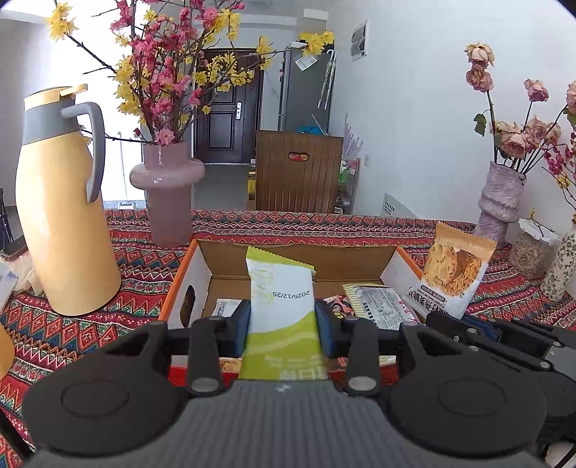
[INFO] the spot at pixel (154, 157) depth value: 0.42 metres
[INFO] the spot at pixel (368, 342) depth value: 0.08 metres
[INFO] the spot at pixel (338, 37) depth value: 2.28 metres
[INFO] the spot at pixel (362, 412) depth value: 0.05 metres
